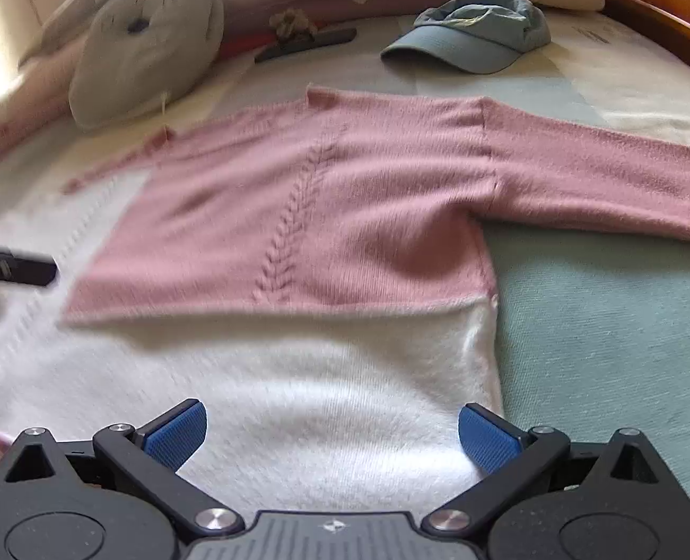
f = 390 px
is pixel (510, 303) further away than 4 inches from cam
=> yes
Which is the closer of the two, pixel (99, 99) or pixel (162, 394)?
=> pixel (162, 394)
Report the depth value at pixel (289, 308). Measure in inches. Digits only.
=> 8
